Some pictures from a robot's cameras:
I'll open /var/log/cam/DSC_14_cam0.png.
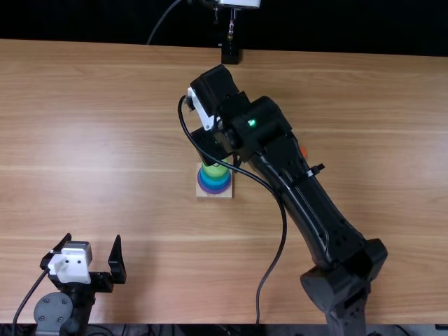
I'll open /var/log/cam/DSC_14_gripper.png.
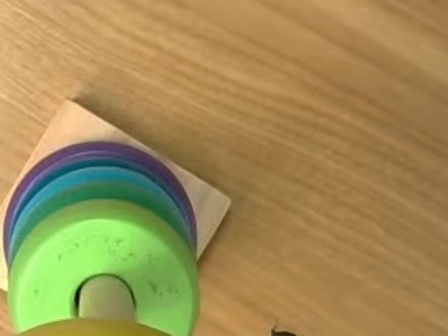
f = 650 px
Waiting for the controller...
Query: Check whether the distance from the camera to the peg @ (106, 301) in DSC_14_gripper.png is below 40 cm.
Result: Yes
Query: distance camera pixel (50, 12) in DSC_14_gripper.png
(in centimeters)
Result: 27.3 cm
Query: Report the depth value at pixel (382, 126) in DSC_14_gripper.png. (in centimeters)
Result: 30.9 cm
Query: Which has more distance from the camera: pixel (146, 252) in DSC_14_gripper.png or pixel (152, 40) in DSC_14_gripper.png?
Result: Pixel (152, 40) in DSC_14_gripper.png
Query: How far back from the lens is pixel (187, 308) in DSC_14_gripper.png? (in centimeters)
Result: 17.9 cm
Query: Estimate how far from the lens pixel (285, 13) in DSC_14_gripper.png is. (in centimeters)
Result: 29.5 cm
